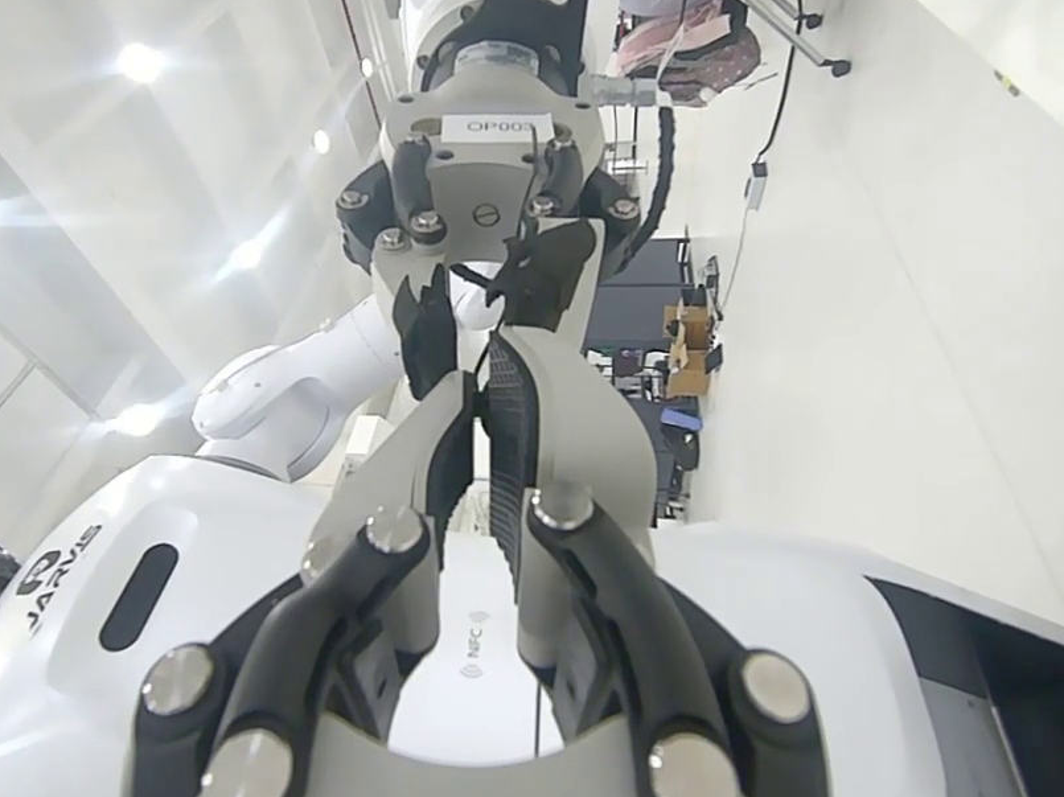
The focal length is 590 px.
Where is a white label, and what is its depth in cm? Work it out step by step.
Pixel: (461, 124)
Opposite edges: (443, 128), (553, 128)
Size in the image = 553 − 443 = 110 px
Real size ≈ 3.5 cm
Depth = focal length × real size / size in the image = 590 × 3.5 / 110 = 18.8 cm
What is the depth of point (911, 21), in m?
1.79
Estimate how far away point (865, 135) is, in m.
2.08
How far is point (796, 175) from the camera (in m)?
2.76
